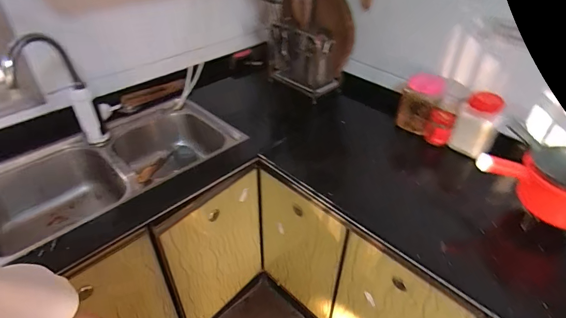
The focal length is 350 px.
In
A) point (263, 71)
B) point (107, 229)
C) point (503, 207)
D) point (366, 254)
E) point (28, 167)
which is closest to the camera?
point (107, 229)

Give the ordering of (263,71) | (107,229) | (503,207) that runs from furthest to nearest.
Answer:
(263,71)
(503,207)
(107,229)

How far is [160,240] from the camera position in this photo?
3.129 ft

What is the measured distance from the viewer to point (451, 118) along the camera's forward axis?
1087mm

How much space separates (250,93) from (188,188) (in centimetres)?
59.9

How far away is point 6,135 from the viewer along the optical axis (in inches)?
43.72

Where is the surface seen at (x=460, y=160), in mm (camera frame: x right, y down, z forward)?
(587, 4, 1135)

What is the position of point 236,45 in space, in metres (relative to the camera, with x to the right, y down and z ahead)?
(-0.206, -0.499, 1.541)

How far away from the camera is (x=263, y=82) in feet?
4.747

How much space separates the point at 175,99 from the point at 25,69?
46.1 centimetres

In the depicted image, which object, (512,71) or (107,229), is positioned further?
(512,71)

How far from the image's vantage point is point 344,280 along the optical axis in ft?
3.579

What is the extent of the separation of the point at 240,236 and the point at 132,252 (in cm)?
40.7

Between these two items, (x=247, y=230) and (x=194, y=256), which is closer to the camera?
(x=194, y=256)

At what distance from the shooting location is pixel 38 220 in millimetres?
1106

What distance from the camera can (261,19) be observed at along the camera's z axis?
1470mm

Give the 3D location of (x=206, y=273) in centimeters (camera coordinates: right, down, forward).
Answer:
(-25.9, 38.6, 117.7)

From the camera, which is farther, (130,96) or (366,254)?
(130,96)

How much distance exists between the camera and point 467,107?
1.045 metres

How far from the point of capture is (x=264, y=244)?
1404 mm

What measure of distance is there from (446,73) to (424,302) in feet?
2.342

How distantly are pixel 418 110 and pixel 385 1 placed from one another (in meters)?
0.452

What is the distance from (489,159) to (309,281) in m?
0.814
